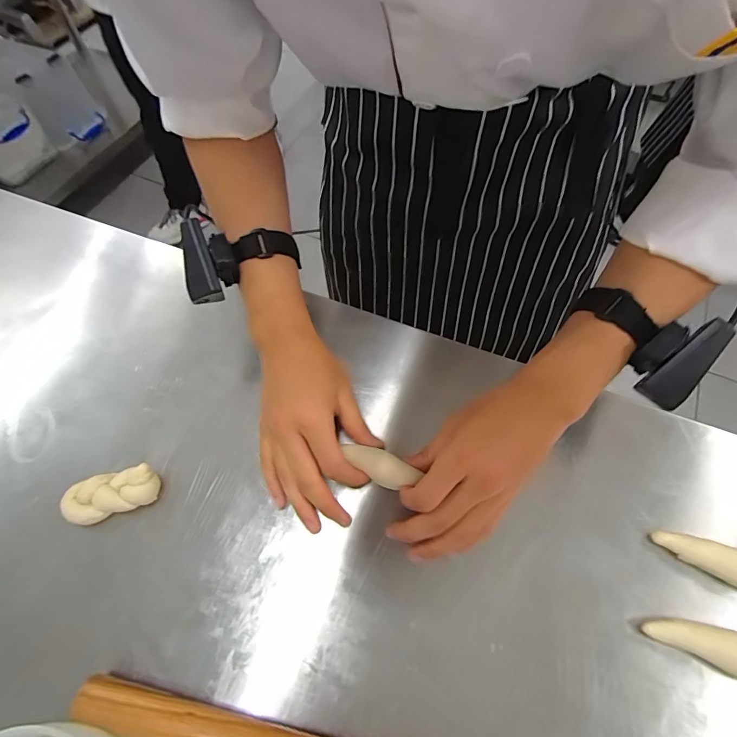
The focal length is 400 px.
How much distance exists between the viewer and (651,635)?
30.1 centimetres

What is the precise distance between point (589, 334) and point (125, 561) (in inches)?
16.60

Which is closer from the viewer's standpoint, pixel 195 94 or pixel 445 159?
pixel 195 94

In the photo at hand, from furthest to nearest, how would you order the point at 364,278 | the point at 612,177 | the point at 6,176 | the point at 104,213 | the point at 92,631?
the point at 104,213 > the point at 6,176 > the point at 364,278 > the point at 612,177 > the point at 92,631

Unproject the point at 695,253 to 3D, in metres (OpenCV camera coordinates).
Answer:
(0.230, -0.081, 0.284)

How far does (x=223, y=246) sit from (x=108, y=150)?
4.949 ft

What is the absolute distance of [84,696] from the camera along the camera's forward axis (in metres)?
0.273

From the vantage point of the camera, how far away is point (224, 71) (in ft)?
1.035

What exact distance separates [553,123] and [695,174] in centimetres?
19.4

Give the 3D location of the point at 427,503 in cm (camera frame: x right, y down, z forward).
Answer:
(4.4, 9.9, 29.6)

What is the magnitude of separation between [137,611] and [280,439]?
0.171 metres

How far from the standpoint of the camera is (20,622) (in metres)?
0.314

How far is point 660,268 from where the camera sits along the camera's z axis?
296 mm

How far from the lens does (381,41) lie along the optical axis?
0.272 metres

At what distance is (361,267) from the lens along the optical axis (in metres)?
0.640

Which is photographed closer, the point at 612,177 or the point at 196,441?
the point at 196,441

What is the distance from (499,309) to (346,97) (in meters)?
0.380

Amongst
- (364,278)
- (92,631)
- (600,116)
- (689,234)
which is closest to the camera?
(689,234)

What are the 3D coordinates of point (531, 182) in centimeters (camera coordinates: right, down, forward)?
(19.9, -22.7, 49.1)

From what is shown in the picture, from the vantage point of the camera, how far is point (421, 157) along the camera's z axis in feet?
1.528

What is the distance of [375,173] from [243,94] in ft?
0.654

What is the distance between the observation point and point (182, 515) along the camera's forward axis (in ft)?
1.157
